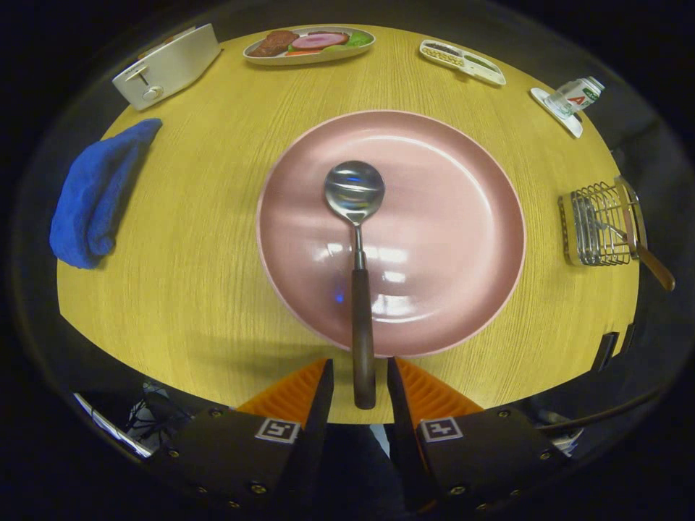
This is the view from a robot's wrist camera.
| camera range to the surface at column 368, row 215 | 17 centimetres. |
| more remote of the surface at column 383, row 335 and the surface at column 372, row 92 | The surface at column 372, row 92. |
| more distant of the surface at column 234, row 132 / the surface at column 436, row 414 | The surface at column 234, row 132. |
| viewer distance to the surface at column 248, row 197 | 18 centimetres. |
